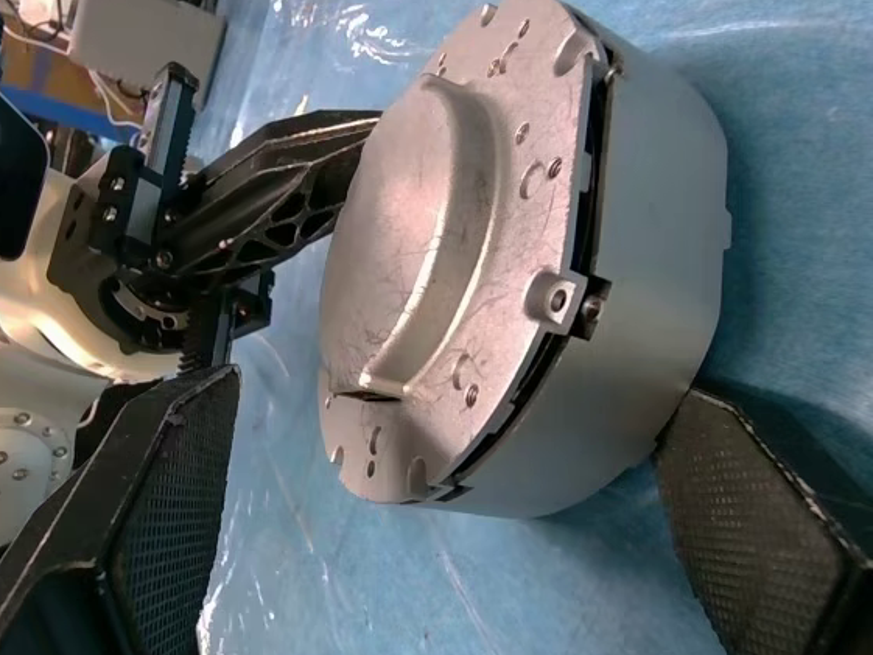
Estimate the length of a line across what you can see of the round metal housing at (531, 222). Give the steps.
Real span: about 7.6 cm
Edges: (488, 514), (564, 7)
Span in the image = sqrt((564 - 488)^2 + (514 - 7)^2) = 513 px
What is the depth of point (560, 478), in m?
0.088
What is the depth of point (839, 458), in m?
0.081
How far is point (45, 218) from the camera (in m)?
0.171
